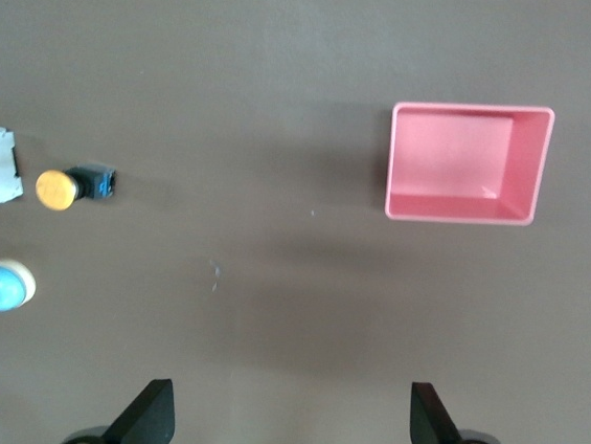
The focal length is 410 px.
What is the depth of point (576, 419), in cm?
55.6
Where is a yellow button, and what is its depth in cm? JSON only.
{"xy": [55, 186], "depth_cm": 39.5}
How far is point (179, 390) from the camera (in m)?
0.57
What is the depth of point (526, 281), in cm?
49.1
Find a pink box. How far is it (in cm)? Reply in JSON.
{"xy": [468, 162], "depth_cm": 44.5}
